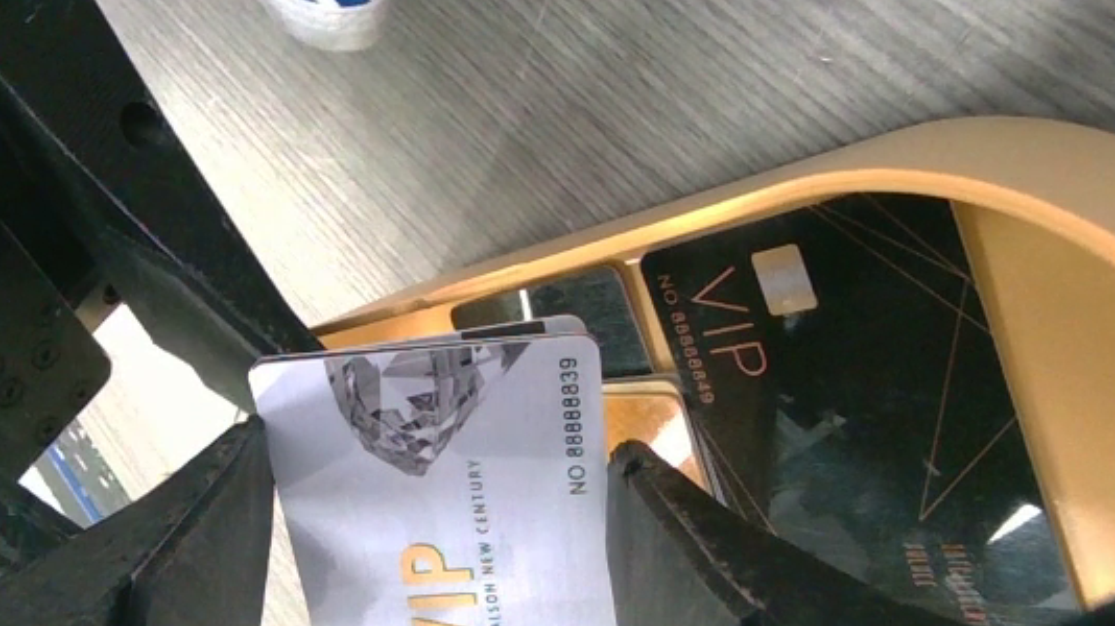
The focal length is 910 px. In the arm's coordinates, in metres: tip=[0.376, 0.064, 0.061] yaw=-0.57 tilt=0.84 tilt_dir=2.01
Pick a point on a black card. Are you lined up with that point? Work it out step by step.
Black card: at (821, 314)
Spot straight below the gripper: (444, 456)
Offset right in the picture ≈ 0.041 m
Offset up in the picture ≈ 0.024 m
Picture right, in the arm's axes = (cos(yaw), sin(yaw)) = (cos(-0.57), sin(-0.57)) = (0.842, -0.540)
Picture up, in the arm's axes = (-sin(yaw), cos(yaw)) = (0.540, 0.842)
Move = offset right * picture right + offset up * picture up = 0.041 * (0.842, -0.540) + 0.024 * (0.540, 0.842) = (0.047, -0.002) m
Target = tip + move = (0.376, 0.064) + (0.047, -0.002) = (0.423, 0.062) m
Distance to move = sqrt(0.047^2 + (-0.002)^2) = 0.047 m
Lined up (within 0.02 m)? 0.047 >= 0.02, so no
